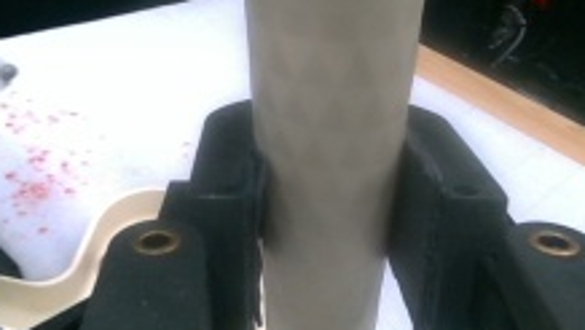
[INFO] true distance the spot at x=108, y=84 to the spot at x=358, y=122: 15 inches
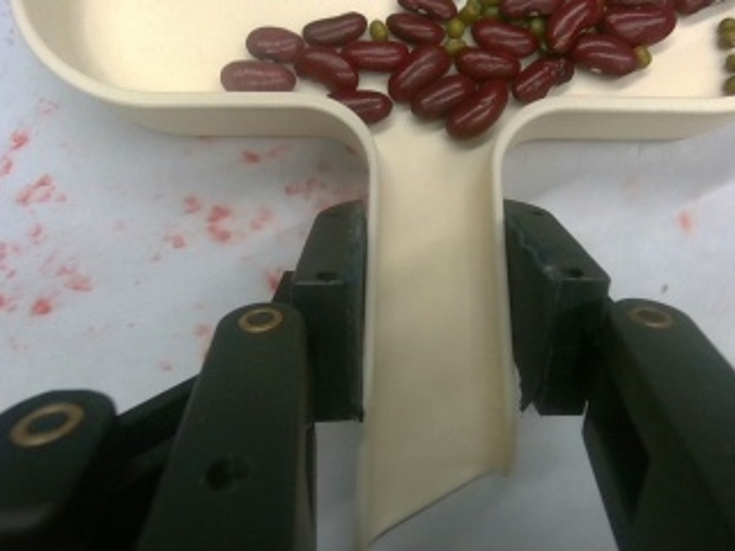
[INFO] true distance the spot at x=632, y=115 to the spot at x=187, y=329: 4 inches
